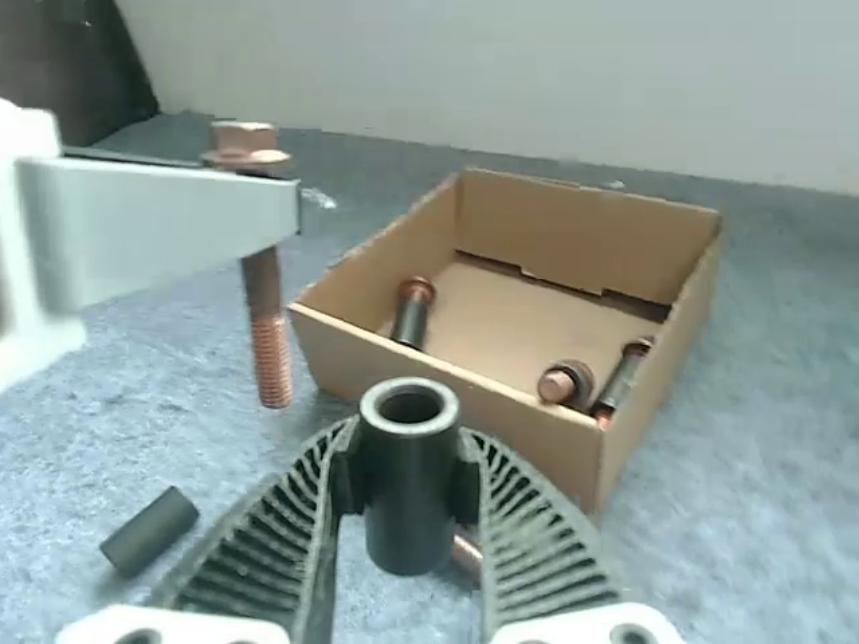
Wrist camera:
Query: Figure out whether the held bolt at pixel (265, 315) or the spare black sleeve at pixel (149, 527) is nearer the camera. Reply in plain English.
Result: That would be the held bolt.
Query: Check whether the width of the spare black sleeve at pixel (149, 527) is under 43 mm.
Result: yes
